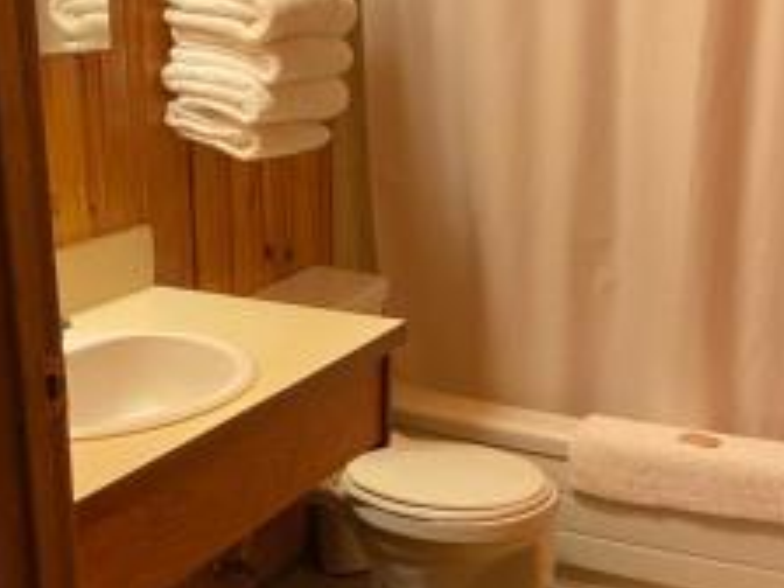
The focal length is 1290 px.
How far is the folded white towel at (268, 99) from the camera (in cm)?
236.7
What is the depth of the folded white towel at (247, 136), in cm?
241.0
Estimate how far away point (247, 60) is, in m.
2.361
